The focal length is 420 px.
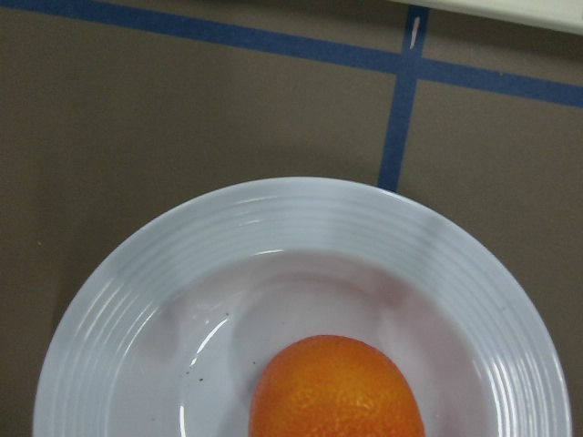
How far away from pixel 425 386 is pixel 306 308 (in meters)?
0.066

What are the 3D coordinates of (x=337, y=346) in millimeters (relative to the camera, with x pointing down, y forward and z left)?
(51, 174, -19)

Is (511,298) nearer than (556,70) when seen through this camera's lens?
Yes

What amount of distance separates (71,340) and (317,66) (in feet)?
0.547

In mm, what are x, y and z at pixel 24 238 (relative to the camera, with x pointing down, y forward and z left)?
(8, 210, 133)

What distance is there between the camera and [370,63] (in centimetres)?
21.1

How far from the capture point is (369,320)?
19.8 centimetres

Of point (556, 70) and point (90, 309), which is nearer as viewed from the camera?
point (90, 309)

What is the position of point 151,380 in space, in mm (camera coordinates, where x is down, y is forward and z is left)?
(69, 185, 61)

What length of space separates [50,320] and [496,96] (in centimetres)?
24.9

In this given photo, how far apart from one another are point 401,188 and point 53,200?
6.82 inches

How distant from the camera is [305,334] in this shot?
0.649ft

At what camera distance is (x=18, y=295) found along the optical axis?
0.688 feet

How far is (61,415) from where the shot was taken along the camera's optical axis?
17.2 centimetres

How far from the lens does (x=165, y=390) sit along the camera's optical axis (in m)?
0.189

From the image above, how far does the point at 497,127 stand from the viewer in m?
0.212

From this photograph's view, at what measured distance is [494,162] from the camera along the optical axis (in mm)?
212

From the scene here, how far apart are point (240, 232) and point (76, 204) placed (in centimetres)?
9.2

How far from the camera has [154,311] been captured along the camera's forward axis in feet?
0.583

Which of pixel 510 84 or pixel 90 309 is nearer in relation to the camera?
pixel 90 309

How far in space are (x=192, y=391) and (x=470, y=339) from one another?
0.126 metres
